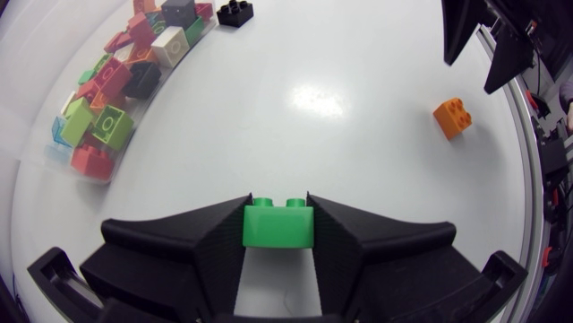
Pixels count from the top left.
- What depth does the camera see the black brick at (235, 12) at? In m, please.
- approximately 0.188 meters
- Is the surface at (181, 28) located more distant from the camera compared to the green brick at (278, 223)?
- yes
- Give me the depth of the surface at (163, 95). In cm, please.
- approximately 16.6 centimeters
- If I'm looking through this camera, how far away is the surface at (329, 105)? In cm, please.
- approximately 15.7 centimeters
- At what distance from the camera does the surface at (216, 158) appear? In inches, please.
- approximately 5.5 inches
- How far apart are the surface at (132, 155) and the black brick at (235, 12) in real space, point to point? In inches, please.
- approximately 7.2 inches
